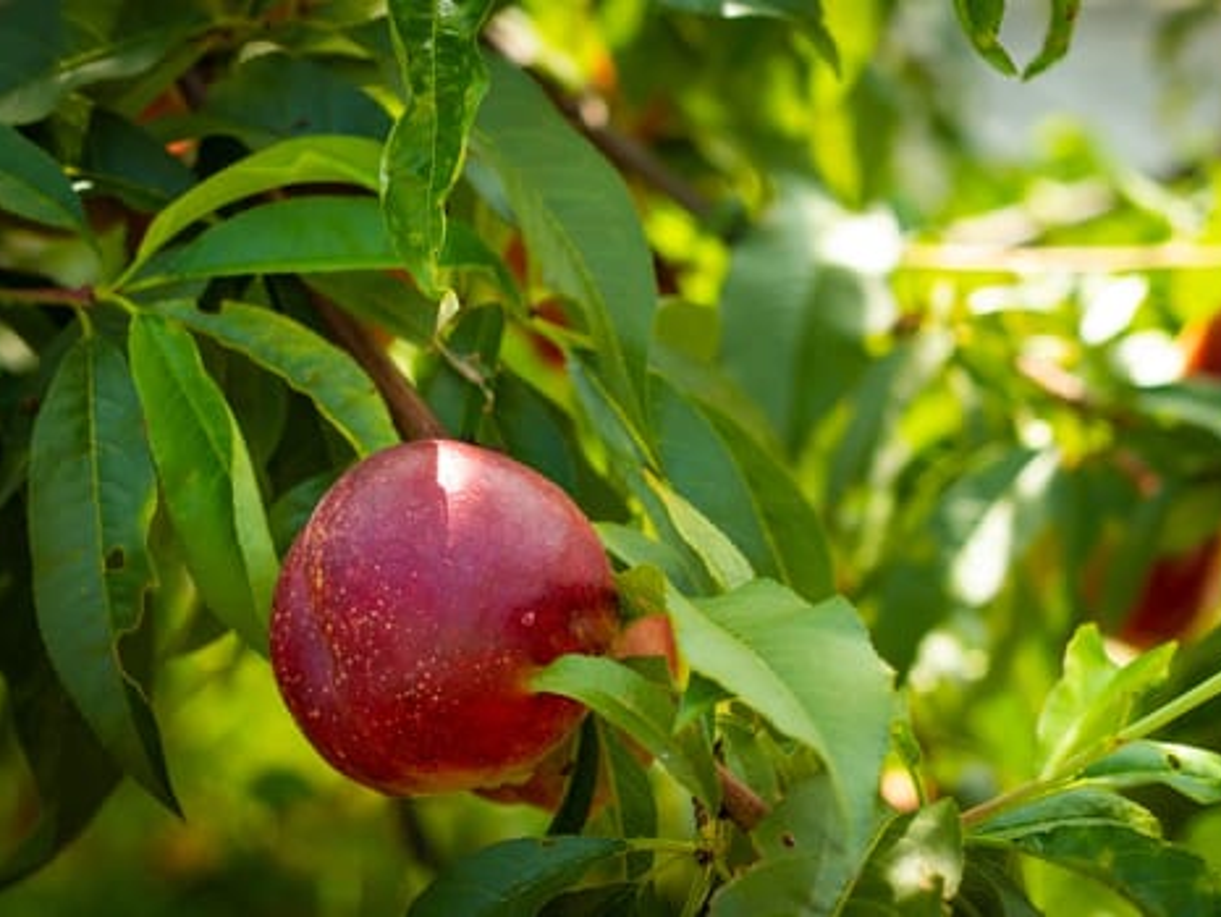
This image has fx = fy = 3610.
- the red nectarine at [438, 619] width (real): 6.7 centimeters
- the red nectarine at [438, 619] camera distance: 67.2 centimeters
